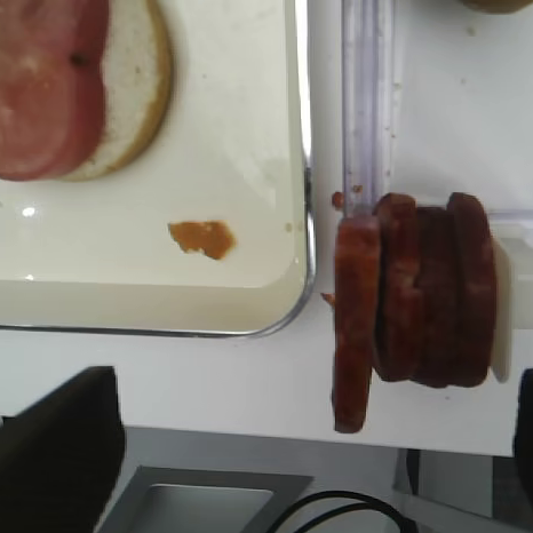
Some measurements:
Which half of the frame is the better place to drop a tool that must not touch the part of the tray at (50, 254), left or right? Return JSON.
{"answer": "right"}
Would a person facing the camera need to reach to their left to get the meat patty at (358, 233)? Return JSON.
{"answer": "yes"}
